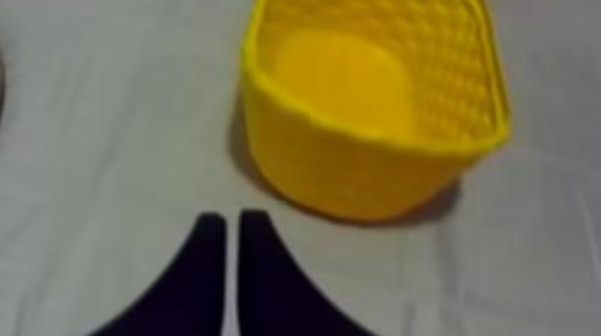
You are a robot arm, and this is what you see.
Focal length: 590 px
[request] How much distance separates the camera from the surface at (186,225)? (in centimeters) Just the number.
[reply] 38
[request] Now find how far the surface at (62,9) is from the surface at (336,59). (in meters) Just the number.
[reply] 0.25
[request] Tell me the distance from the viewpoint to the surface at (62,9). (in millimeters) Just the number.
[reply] 462
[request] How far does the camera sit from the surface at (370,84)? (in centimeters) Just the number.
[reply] 50
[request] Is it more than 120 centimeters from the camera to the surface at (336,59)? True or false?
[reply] False
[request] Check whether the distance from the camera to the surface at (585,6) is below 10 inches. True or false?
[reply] False
